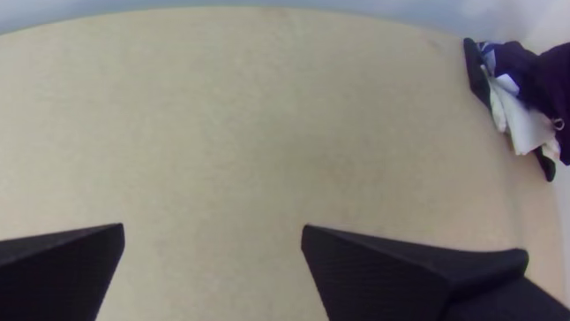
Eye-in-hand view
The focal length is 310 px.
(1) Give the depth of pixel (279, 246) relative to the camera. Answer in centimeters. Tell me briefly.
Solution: The camera is separated from pixel (279, 246) by 29 centimeters.
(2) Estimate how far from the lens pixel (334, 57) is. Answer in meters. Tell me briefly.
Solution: From where the picture was taken, pixel (334, 57) is about 0.40 meters away.
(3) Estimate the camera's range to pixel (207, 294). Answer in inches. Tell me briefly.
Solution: The estimated depth of pixel (207, 294) from the camera is 10 inches.
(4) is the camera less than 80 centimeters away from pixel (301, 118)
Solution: yes
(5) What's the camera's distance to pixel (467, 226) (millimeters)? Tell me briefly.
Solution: The z-distance from the camera to pixel (467, 226) is 364 millimeters.
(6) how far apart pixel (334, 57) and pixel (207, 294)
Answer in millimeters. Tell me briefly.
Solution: The estimated distance from pixel (207, 294) to pixel (334, 57) is 330 millimeters.
